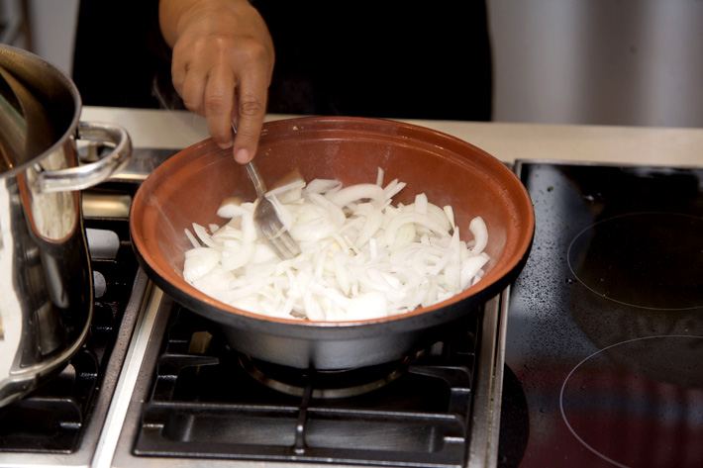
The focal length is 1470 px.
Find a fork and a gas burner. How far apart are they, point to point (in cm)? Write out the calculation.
Fork: pixel (270, 219), depth ~ 125.1 cm
Gas burner: pixel (326, 379), depth ~ 115.3 cm
Gap in the image plane ~ 13.6 cm
Depth gap = 125.1 - 115.3 = 9.8 cm
Straight-line distance = sqrt(gap in the image plane**2 + depth gap**2) = sqrt(13.6**2 + 9.8**2) = 16.8 cm
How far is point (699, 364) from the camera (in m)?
1.189
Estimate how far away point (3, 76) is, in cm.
118.5
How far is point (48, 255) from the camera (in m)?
1.084
